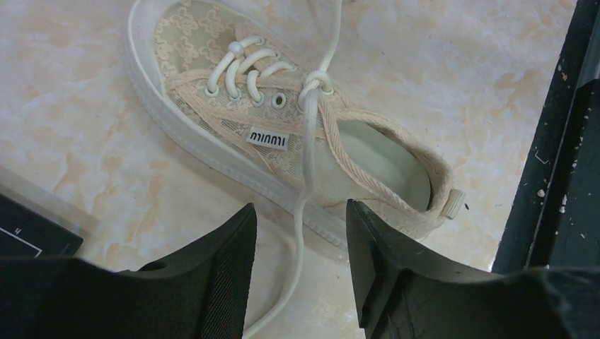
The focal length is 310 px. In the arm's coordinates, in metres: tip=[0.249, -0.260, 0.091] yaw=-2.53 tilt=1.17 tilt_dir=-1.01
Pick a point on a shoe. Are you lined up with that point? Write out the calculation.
Shoe: at (257, 112)
Spot straight below the gripper: (292, 226)
Offset right in the image ~ -0.027 m
Offset up in the image ~ 0.058 m
Image right, in the arm's axes = (cos(yaw), sin(yaw)) = (cos(-2.53), sin(-2.53)) = (-0.819, -0.574)
Image up, in the arm's axes = (-sin(yaw), cos(yaw)) = (0.574, -0.819)
Move = offset right * image right + offset up * image up = -0.027 * (-0.819, -0.574) + 0.058 * (0.574, -0.819) = (0.055, -0.032) m
Target = tip + move = (0.249, -0.260) + (0.055, -0.032) = (0.304, -0.292) m
Length of the move = sqrt(0.055**2 + (-0.032)**2) = 0.064 m
Lined up (within 0.02 m)? 0.064 >= 0.02, so no
